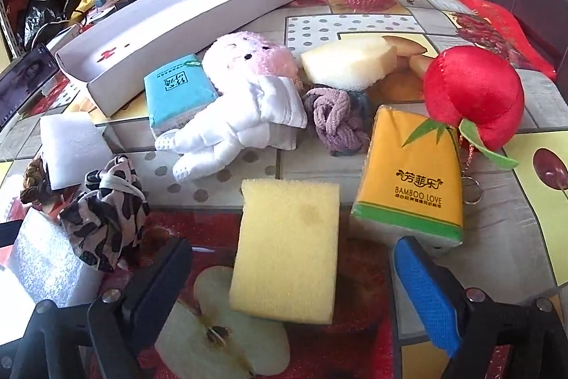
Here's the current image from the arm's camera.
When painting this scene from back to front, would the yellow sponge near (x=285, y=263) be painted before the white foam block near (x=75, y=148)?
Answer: no
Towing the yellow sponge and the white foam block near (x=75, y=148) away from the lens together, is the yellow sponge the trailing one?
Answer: yes
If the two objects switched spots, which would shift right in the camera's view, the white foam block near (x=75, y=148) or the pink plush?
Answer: the white foam block
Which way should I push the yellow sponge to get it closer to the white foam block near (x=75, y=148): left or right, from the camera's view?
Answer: left
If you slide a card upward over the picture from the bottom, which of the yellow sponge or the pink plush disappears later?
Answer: the pink plush
